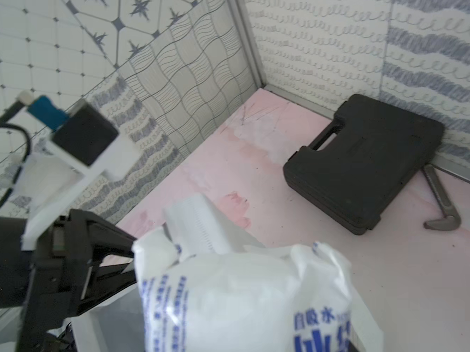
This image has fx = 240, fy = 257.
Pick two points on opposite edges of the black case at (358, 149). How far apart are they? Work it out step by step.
Actual span ≈ 19.4 cm
Edges: (329, 124), (402, 186)
Span in the image = √((402 - 329)² + (186 - 124)²) = 96 px
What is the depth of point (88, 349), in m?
0.203
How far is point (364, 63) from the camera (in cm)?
45.3
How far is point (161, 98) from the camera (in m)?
0.612
